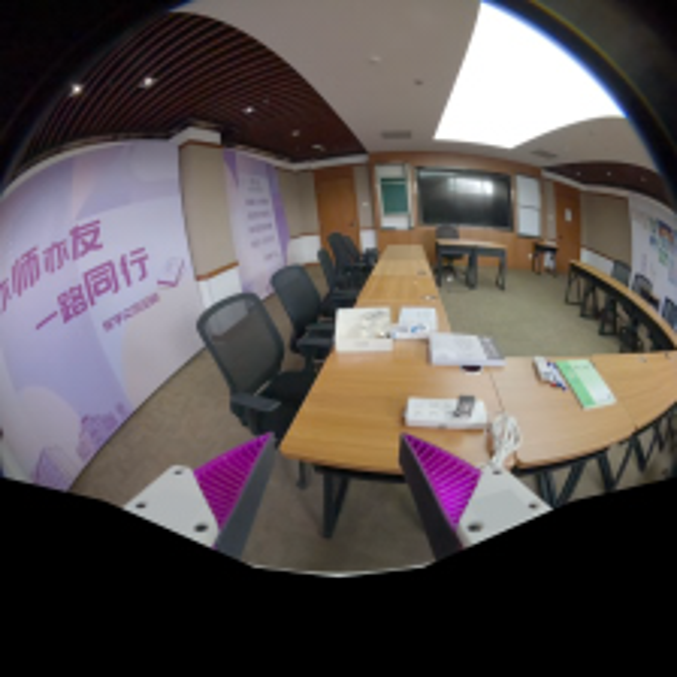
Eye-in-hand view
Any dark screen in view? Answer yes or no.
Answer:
yes
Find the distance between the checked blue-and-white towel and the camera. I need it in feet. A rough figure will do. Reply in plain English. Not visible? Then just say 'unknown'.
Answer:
unknown
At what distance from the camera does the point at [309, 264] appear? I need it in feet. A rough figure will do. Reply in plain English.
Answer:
In this image, the depth of the point at [309, 264] is roughly 19ft.
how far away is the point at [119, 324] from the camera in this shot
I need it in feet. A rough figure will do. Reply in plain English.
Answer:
From where the picture was taken, the point at [119, 324] is about 5ft away.
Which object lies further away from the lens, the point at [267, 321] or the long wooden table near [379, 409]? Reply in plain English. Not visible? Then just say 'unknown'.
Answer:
Between the point at [267, 321] and the long wooden table near [379, 409], the more distant from the lens is the point at [267, 321].
